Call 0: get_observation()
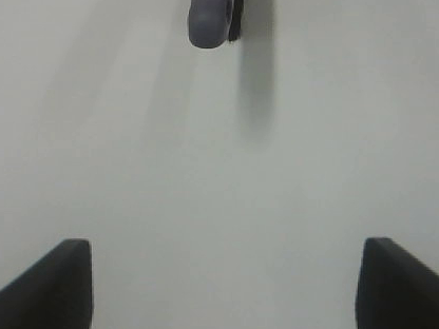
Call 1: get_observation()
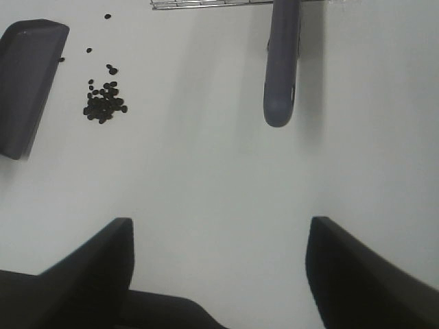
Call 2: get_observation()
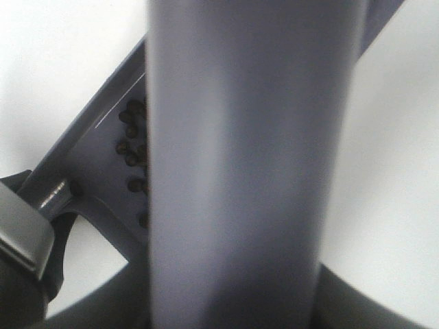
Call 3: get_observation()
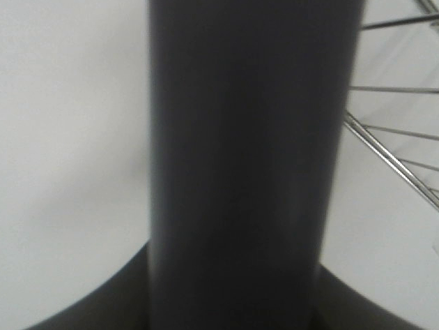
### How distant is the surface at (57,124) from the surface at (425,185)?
roughly 245 mm

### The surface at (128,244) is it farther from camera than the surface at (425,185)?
no

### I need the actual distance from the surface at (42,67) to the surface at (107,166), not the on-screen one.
Looks like 55 mm.

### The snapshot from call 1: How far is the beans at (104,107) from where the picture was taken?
488 mm from the camera.

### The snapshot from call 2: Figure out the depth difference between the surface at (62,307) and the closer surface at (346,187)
The surface at (62,307) is 51 mm farther back.

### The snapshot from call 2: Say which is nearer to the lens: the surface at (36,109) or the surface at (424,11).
The surface at (424,11) is the nearer one.

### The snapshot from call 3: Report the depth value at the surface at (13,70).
Roughly 155 mm from the viewpoint.

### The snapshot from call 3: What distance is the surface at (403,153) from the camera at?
The surface at (403,153) sits about 240 mm away.

